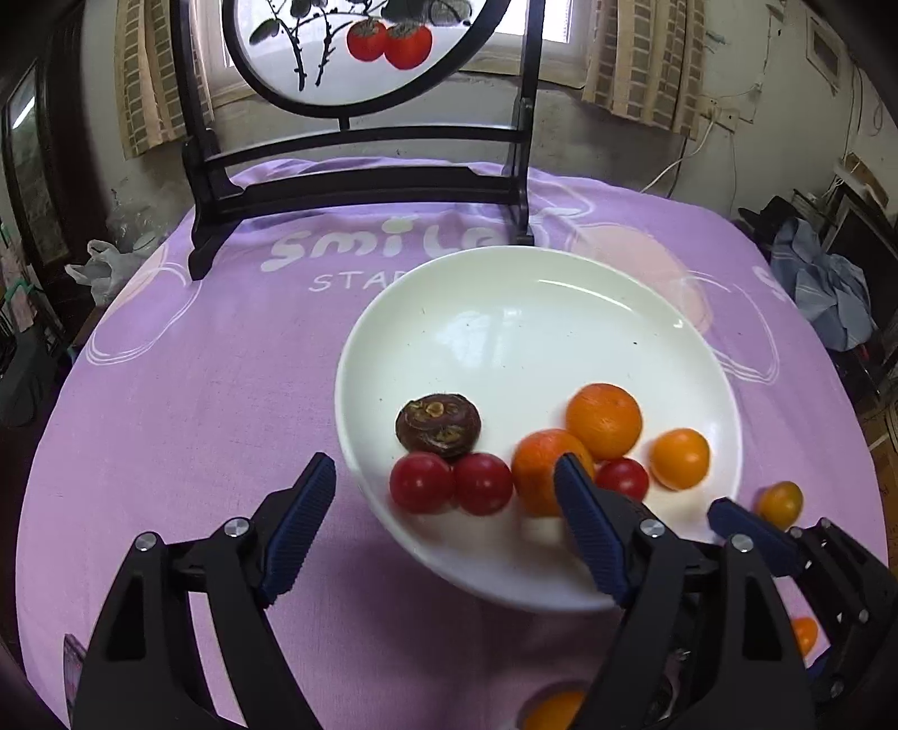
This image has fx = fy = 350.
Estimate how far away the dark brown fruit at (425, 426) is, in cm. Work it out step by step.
True size ≈ 4.3 cm
Endpoints: (395, 426), (480, 426)
Size in the image = 480 - 395 = 85 px
Depth = focal length · true size / size in the image = 350 · 4.3 / 85 = 17.7 cm
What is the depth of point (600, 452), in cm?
15.9
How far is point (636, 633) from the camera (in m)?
0.041
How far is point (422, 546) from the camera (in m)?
0.126
